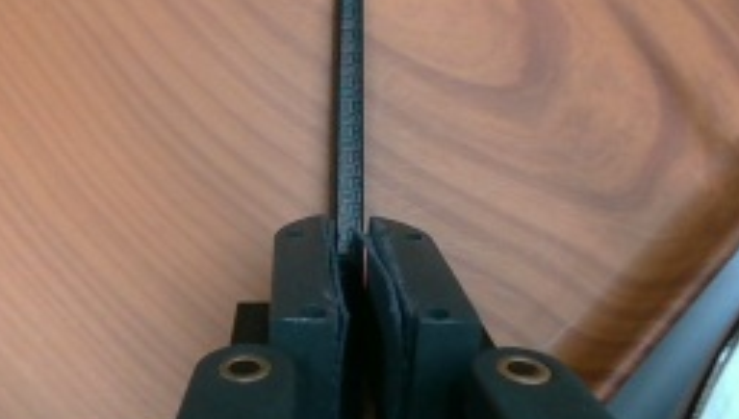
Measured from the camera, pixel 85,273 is 11 cm away.
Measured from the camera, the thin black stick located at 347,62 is 12 cm away.
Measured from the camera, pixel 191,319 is 11 cm away.
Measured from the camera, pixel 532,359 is 7 cm away.
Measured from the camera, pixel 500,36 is 14 cm away.
